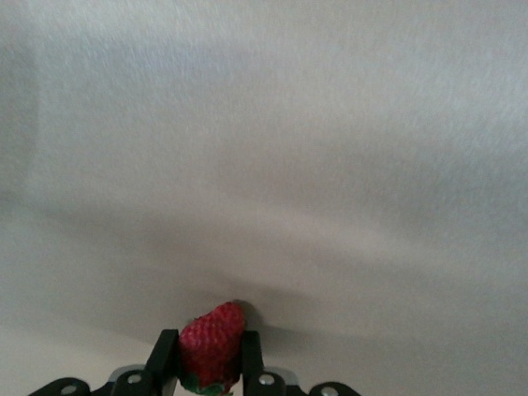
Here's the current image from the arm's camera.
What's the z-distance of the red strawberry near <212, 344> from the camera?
Approximately 5.5 in.
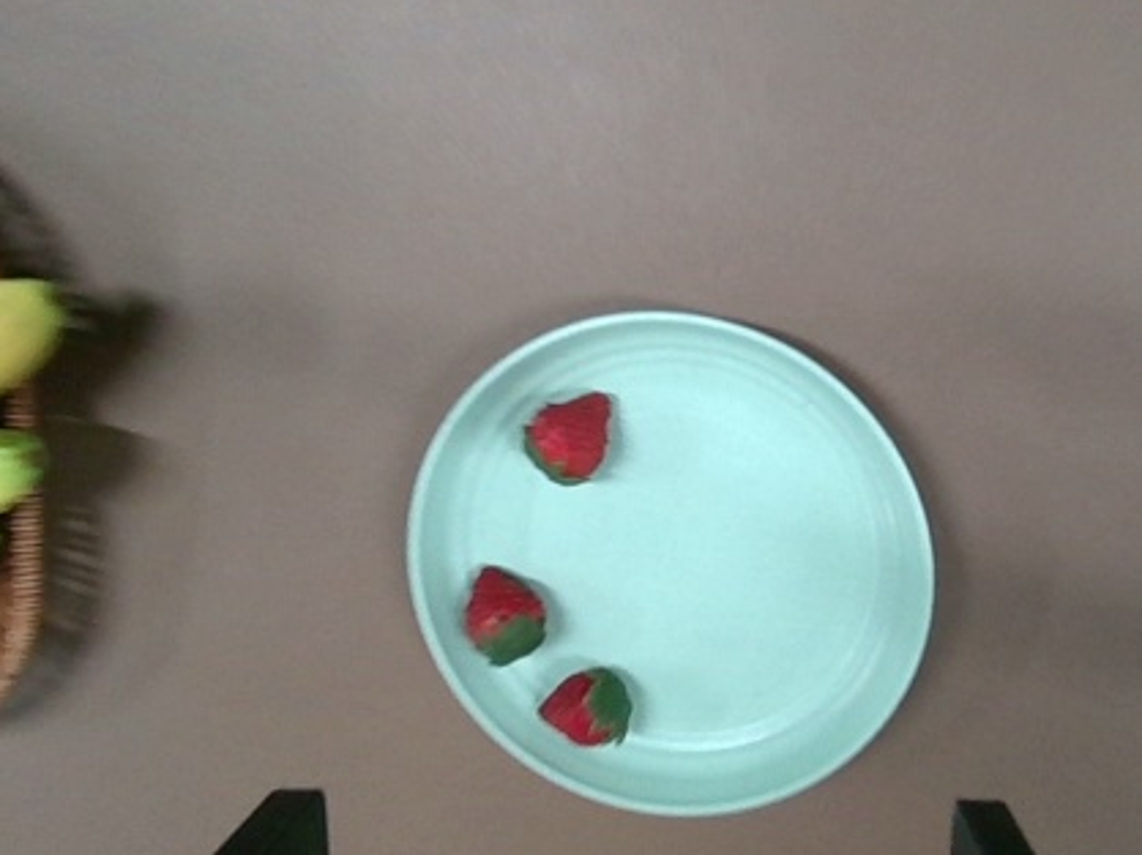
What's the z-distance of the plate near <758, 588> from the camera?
Approximately 16.3 in.
